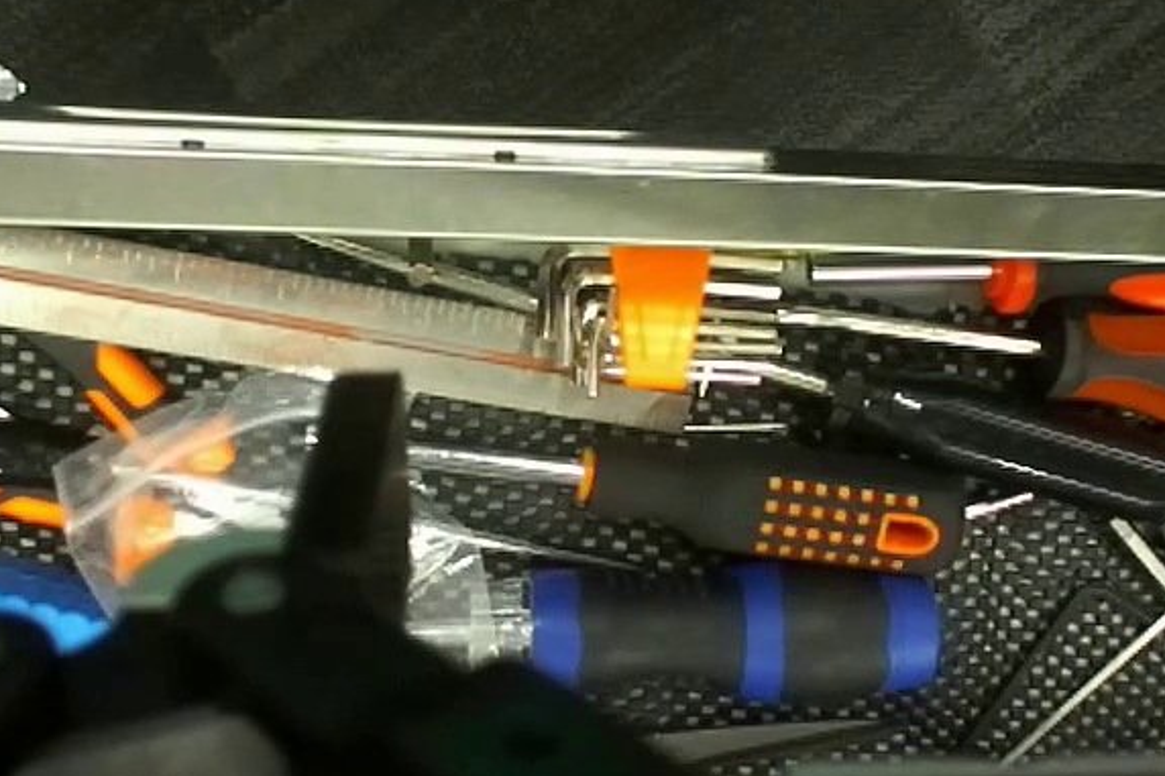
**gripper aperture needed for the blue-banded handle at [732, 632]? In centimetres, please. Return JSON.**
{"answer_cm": 3.7}

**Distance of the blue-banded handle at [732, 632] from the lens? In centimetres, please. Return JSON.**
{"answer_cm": 40.8}

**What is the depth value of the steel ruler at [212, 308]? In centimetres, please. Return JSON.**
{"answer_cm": 37.3}

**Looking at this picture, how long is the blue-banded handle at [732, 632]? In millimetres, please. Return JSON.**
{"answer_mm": 115}

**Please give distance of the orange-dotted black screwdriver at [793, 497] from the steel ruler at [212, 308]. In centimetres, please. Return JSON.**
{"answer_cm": 16.0}

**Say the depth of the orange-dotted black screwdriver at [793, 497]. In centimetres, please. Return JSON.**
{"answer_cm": 40.2}

